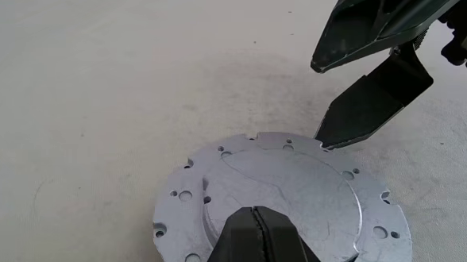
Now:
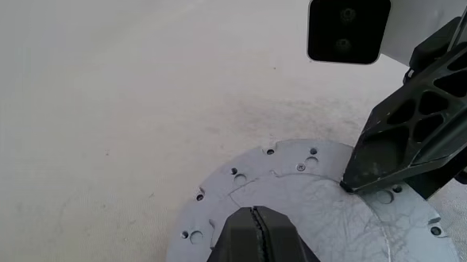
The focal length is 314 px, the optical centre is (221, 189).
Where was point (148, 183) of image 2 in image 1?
[125, 162]
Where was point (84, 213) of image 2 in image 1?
[59, 196]
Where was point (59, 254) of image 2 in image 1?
[34, 238]
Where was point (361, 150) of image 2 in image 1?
moved
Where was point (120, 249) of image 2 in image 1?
[97, 230]
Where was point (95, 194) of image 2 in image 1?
[70, 176]
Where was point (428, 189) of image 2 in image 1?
moved
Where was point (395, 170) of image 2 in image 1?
moved
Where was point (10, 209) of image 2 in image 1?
out of view
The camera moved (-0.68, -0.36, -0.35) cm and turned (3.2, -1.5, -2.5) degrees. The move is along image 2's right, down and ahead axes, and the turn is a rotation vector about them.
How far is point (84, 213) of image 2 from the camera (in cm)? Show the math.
In image 1: (59, 196)
Lens distortion: small
Without the rotation = (59, 196) rotated by (-3.2, 1.5, 2.5) degrees = (68, 207)
Parallax in x = 68 − 84 = -16 px
Pixels from centre = 68 − 221 = -153 px
Depth = (focal length × move right − pixels from centre × move ahead) / parallax = (314 × (-0.68) − (-153) × (-0.35)) / (-16) = (-213.52 − 53.55) / (-16) = -267.07 / (-16) = 16.7 cm
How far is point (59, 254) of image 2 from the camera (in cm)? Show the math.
In image 1: (34, 238)
Lens distortion: small
Without the rotation = (34, 238) rotated by (-3.2, 1.5, 2.5) degrees = (41, 247)
Parallax in x = 41 − 59 = -18 px
Pixels from centre = 41 − 221 = -180 px
Depth = (focal length × move right − pixels from centre × move ahead) / parallax = (314 × (-0.68) − (-180) × (-0.35)) / (-18) = (-213.52 − 63) / (-18) = -276.52 / (-18) = 15.4 cm
